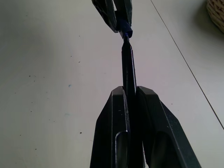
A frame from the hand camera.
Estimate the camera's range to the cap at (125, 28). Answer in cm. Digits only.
11.6
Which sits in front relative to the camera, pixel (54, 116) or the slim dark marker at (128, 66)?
slim dark marker at (128, 66)
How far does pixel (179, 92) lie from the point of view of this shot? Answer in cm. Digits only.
23.6
